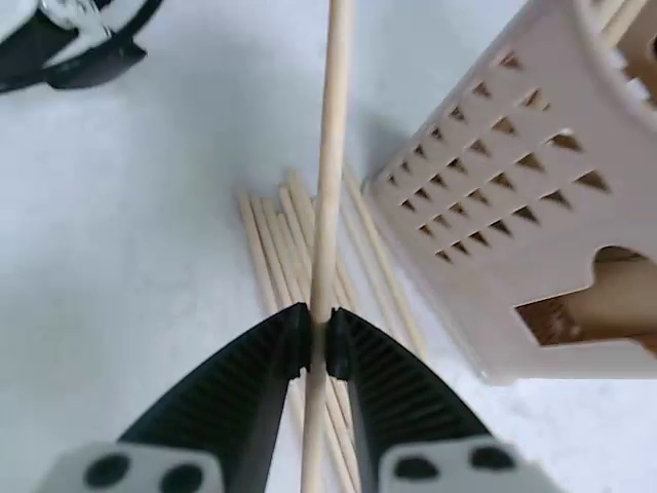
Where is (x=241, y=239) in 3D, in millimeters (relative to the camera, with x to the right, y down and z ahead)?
(-51, -4, 244)

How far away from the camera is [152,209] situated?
0.771ft

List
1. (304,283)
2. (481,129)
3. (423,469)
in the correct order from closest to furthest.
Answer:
(423,469) < (481,129) < (304,283)

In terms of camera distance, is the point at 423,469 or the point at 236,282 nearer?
the point at 423,469

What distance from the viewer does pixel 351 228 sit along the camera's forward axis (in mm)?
261

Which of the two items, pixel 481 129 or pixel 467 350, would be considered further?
pixel 467 350

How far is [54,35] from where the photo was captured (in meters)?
0.235

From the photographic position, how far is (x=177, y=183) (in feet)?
0.794

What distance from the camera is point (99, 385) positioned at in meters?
0.207

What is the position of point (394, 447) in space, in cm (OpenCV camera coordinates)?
(1.0, 3.6, 8.4)

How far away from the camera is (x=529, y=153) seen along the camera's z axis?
16.6 cm

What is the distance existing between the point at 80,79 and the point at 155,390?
14.8 cm

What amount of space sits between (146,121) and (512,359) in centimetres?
22.8

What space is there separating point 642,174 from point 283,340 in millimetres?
114

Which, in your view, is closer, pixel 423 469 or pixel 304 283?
pixel 423 469

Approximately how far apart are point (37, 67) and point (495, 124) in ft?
0.732

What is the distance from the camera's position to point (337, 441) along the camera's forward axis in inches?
9.09

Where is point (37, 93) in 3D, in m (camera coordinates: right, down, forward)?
(-0.152, -0.077, 0.233)

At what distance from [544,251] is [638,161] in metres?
0.054

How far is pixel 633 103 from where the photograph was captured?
130 millimetres

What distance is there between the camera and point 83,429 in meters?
0.201

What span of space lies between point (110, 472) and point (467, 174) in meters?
0.165

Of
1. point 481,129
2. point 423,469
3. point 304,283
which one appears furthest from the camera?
point 304,283
